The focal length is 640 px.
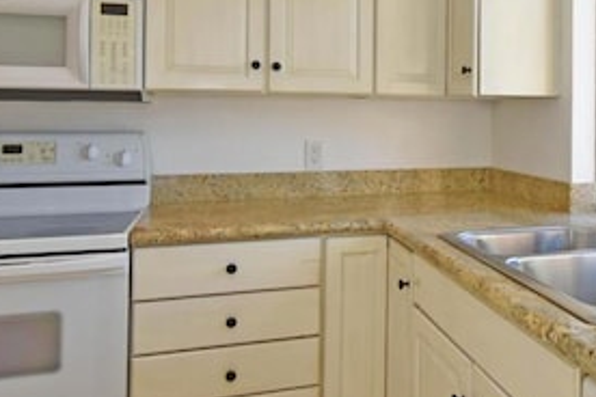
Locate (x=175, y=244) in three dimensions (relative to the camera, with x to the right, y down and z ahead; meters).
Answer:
(-0.33, 0.12, 1.98)

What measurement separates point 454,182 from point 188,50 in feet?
3.92

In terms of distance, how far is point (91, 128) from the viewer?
2467mm

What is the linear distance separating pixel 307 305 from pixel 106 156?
0.90m

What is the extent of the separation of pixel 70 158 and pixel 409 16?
1.28 meters

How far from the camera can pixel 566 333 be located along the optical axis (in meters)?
0.97

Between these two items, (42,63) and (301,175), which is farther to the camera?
(301,175)

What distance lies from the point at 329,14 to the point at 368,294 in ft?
3.25

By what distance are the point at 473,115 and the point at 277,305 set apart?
1.22 meters

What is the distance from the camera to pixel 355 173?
103 inches

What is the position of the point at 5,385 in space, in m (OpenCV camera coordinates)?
(-0.73, 0.47, 1.92)

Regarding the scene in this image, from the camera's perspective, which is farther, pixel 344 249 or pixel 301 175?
pixel 301 175

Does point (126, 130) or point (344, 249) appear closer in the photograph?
point (344, 249)

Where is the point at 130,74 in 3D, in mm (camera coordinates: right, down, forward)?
(-511, -405, 2162)

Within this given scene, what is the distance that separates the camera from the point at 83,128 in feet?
8.07

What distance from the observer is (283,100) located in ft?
8.40

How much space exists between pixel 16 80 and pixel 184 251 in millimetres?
744

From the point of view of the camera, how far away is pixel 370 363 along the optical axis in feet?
6.91

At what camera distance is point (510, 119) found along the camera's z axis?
2512 millimetres

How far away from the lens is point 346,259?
2.05 m

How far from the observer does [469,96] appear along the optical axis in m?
2.18
